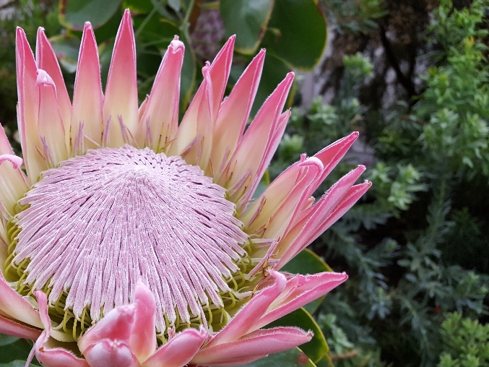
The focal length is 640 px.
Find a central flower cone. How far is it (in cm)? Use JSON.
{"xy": [129, 240], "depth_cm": 25.3}
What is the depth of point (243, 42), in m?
0.340
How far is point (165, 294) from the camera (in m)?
0.249
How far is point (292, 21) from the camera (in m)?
0.380
